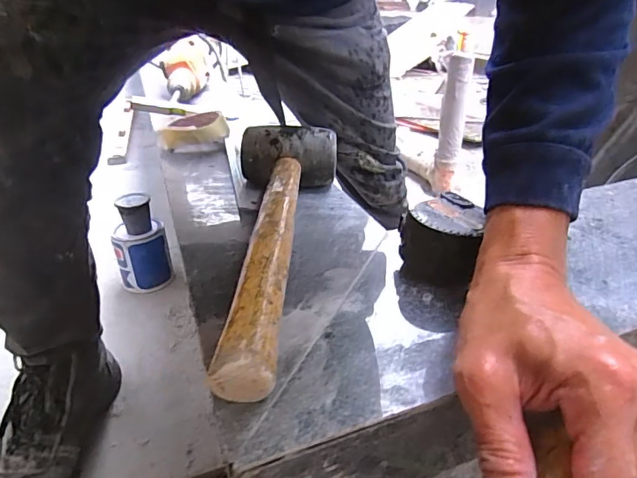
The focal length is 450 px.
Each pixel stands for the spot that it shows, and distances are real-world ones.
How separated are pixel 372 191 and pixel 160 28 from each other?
41.6cm

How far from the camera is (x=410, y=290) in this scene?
0.323m

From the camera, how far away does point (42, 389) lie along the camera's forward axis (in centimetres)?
54.6

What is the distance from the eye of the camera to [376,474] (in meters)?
0.252

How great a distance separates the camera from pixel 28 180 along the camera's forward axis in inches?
14.67

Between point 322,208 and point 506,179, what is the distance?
0.675 feet

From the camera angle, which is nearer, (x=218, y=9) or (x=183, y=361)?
(x=218, y=9)

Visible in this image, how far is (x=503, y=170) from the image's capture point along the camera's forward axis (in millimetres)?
276

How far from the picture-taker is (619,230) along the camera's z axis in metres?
0.398

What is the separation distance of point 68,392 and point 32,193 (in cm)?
29.8

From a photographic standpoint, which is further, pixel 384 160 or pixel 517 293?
pixel 384 160

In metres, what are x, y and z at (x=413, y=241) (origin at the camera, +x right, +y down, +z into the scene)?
(0.069, 0.002, 0.331)

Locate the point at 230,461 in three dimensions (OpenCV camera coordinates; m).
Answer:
(-0.041, 0.103, 0.210)

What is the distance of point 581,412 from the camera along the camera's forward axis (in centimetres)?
18.8

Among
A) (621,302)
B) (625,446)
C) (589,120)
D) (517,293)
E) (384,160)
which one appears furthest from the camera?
(384,160)

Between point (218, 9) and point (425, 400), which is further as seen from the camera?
point (218, 9)

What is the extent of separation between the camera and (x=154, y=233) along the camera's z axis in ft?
3.002

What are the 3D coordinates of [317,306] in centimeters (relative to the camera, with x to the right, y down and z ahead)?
(-0.1, 4.6, 30.8)

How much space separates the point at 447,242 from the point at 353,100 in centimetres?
40.1

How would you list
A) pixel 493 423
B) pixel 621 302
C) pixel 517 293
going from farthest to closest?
pixel 621 302
pixel 517 293
pixel 493 423

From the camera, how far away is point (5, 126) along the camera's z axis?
33.6 cm

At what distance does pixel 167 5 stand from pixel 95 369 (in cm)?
46.1

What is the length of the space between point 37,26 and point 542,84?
35.5cm
